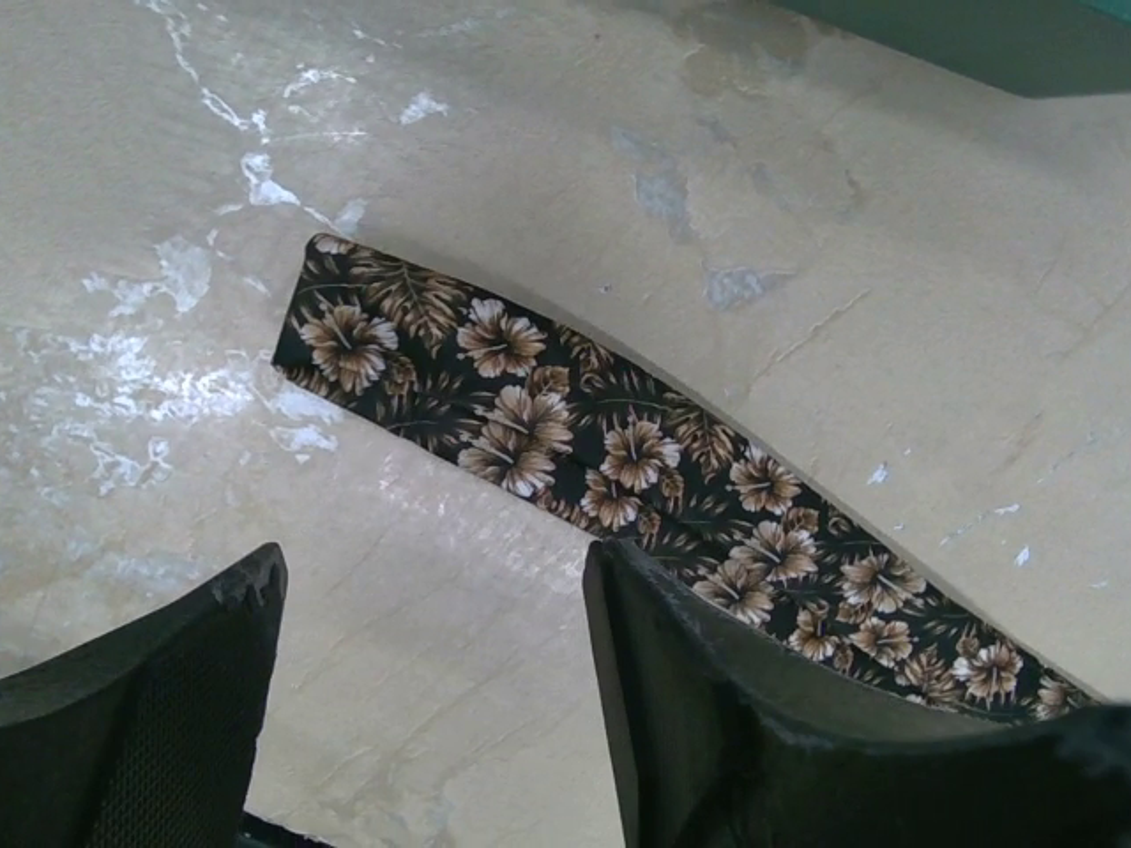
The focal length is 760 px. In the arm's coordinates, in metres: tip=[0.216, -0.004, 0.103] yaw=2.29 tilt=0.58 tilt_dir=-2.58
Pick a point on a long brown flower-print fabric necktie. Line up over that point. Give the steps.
Long brown flower-print fabric necktie: at (433, 357)
Where the gripper would land: (432, 437)
Gap right in the image ≈ 0.000 m
Gap up in the image ≈ 0.025 m
Image right, in the arm's axes = (cos(yaw), sin(yaw)) = (cos(2.29), sin(2.29)) = (-0.659, 0.752)
Image up, in the arm's axes = (-sin(yaw), cos(yaw)) = (-0.752, -0.659)
Move = gap right × image right + gap up × image up = 0.000 × (-0.659, 0.752) + 0.025 × (-0.752, -0.659) = (-0.019, -0.016) m
Goal = tip + move = (0.216, -0.004) + (-0.019, -0.016) = (0.197, -0.020) m
Length of the move = √((-0.019)² + (-0.016)²) = 0.025 m
Already lined up (within 0.02 m)? 0.025 ≥ 0.02, so no
